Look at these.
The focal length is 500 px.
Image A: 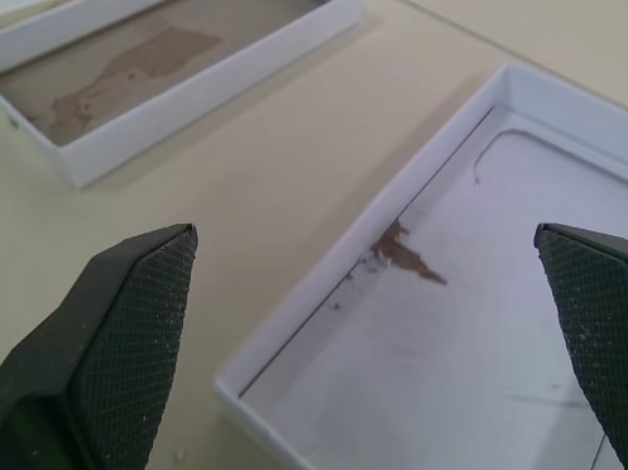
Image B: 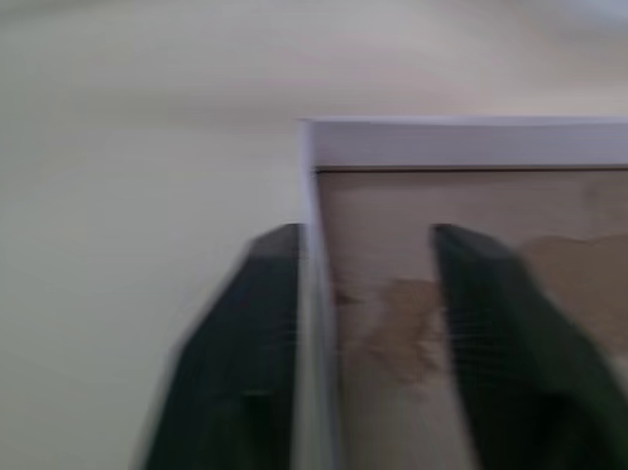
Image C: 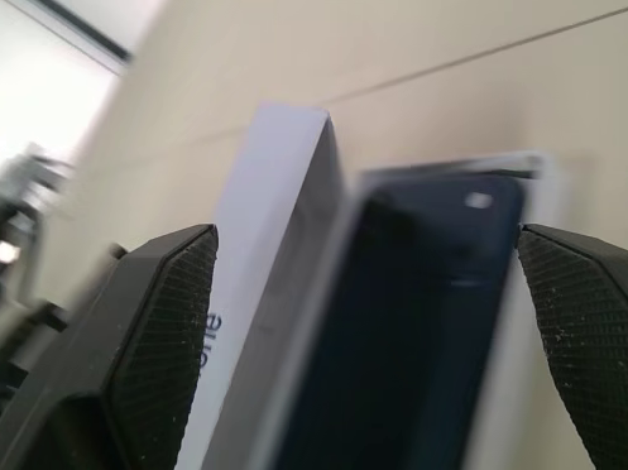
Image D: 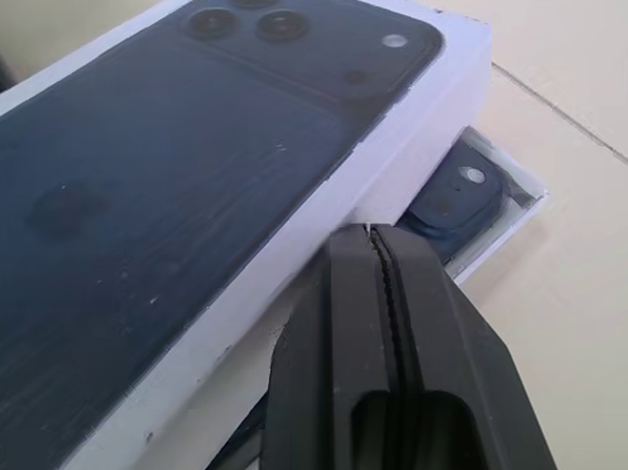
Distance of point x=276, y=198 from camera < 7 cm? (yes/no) no
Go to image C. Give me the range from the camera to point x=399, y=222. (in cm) 20.1 cm
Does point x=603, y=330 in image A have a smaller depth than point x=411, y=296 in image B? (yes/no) yes
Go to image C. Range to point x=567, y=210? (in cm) 17.5 cm
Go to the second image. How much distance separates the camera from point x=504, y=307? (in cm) 7.0 cm
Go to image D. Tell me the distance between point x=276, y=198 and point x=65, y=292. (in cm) 4.1 cm
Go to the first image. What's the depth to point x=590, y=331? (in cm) 8.3 cm
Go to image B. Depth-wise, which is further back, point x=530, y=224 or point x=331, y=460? point x=530, y=224
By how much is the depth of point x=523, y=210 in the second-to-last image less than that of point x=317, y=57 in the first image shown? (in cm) 9.5 cm
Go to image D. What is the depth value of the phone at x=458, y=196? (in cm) 14.8 cm
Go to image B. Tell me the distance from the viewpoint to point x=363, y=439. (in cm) 9.5 cm
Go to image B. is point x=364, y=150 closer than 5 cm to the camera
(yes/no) no
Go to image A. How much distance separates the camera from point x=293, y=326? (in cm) 16.5 cm
